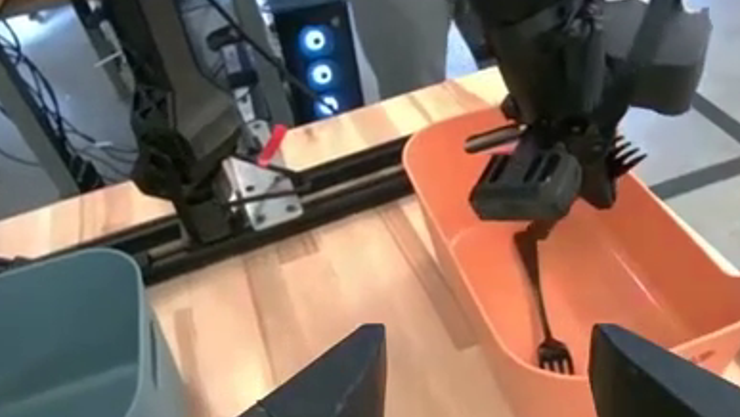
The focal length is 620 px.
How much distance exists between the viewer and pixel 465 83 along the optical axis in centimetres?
80.1

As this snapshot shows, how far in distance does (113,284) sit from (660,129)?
1.96 metres

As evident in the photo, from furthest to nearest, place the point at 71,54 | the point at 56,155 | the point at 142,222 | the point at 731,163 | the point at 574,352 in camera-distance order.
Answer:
the point at 71,54, the point at 731,163, the point at 56,155, the point at 142,222, the point at 574,352

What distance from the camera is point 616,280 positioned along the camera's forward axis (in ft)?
1.66

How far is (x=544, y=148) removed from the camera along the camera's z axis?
336mm

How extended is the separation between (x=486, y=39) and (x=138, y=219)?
0.49 meters

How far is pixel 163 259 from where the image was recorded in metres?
0.62

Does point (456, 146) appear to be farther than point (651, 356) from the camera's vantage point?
Yes

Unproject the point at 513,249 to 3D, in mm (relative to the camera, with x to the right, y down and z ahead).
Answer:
(131, 37, 557)

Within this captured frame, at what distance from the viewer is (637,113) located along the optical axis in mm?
2118

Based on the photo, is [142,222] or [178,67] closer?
[178,67]

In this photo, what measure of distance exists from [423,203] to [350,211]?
196 millimetres

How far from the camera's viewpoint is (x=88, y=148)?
1784 mm

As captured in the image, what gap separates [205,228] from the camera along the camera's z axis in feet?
1.99

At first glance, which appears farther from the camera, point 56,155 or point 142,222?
point 56,155

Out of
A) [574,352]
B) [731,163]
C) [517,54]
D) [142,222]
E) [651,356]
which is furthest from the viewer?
[731,163]

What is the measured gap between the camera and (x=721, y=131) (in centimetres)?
195.4

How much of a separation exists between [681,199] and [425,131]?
150.4 cm

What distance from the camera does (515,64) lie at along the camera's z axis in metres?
0.33

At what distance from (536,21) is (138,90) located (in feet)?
1.12

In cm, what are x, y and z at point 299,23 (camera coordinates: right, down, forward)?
(-21.1, -56.9, 201.0)

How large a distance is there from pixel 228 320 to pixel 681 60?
423mm

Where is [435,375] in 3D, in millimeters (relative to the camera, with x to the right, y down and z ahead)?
(51, 131, 478)
